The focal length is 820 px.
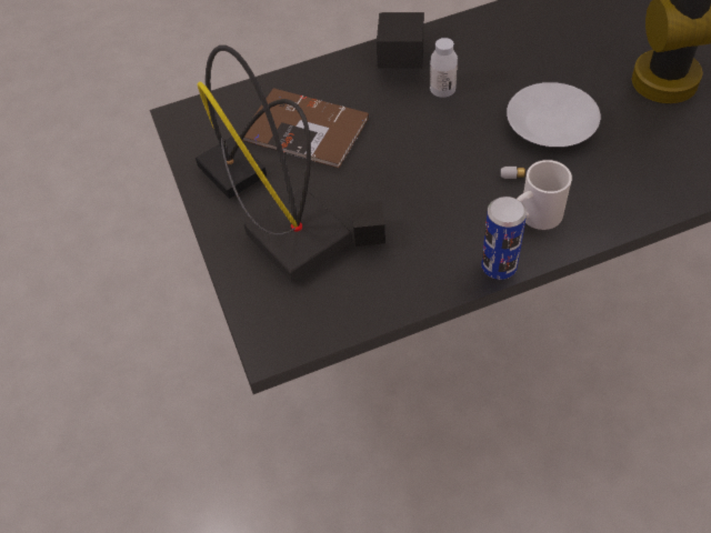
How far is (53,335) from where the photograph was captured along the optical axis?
6.453ft

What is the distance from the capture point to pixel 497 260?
118.5 centimetres

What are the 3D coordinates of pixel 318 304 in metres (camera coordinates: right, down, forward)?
(-0.055, 0.057, 1.219)

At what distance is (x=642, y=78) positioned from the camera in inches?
55.54

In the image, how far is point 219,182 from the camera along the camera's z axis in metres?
1.341

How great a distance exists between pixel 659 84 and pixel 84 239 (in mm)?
1446

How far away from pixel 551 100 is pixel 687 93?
223 mm

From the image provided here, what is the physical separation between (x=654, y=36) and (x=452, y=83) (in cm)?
33.5

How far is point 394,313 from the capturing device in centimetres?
120.2

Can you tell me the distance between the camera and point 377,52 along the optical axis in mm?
1486

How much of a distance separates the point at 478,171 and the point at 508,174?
0.172 feet

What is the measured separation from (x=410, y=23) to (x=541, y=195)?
46.5cm

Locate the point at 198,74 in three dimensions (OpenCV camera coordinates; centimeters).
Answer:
(-47.8, -58.2, 249.0)

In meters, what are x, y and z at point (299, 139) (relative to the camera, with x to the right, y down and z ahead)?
(-0.096, -0.218, 1.406)

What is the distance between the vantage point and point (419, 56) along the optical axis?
4.872 ft

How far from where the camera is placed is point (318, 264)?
49.50 inches

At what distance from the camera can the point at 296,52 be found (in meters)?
2.522

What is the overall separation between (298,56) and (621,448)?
1.482 m
